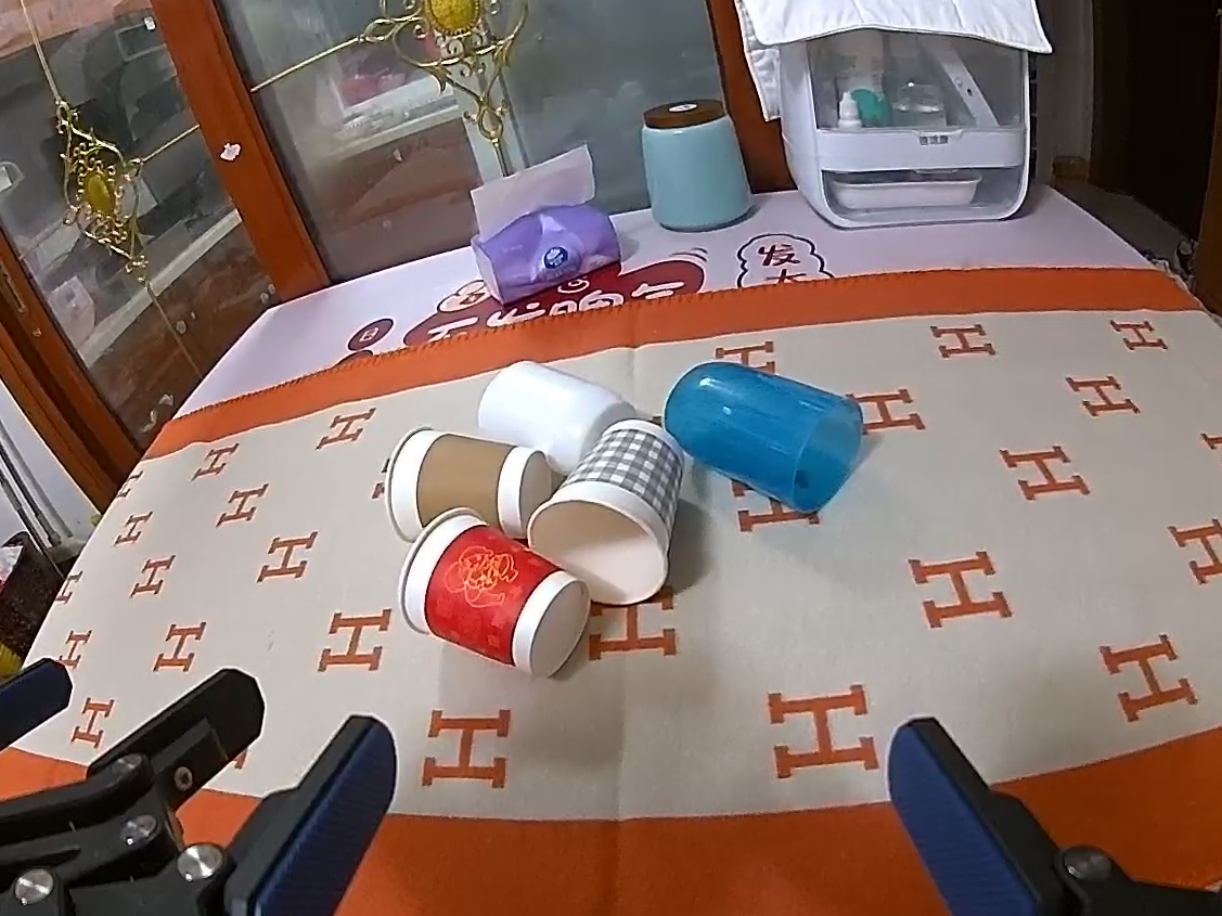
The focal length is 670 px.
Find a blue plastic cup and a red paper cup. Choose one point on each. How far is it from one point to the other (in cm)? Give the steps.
Blue plastic cup: pixel (766, 435), depth ≈ 35.2 cm
Red paper cup: pixel (494, 592), depth ≈ 30.8 cm
Difference across the image ≈ 15.9 cm
Depth difference = 35.2 − 30.8 = 4.4 cm
Distance = √(difference across the image² + depth difference²) = √(15.9² + 4.4²) = 16.5 cm
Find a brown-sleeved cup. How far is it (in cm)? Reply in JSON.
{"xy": [467, 484], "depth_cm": 37.4}
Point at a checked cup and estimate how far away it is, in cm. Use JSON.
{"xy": [614, 508], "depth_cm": 31.4}
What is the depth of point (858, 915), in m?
0.227
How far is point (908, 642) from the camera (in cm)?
30.7
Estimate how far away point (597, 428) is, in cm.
39.6
